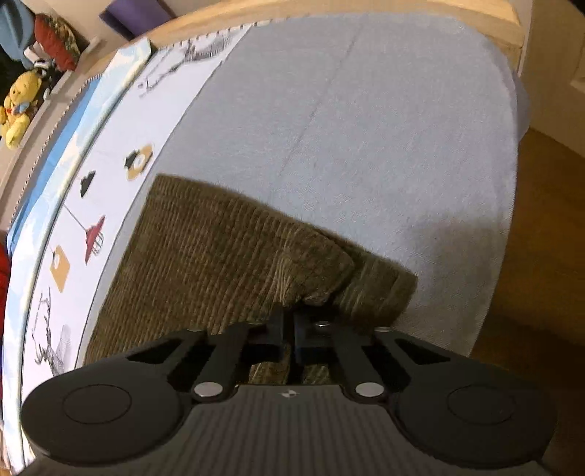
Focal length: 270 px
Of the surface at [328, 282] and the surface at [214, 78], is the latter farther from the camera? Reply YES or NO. YES
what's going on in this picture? a black gripper is over a dark folded cloth lying on a grey padded surface, next to some white printed fabric and a few colourful toys in the corner.
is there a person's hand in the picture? no, none in view
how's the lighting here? soft and fairly dim
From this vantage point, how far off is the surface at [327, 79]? 9.4 inches
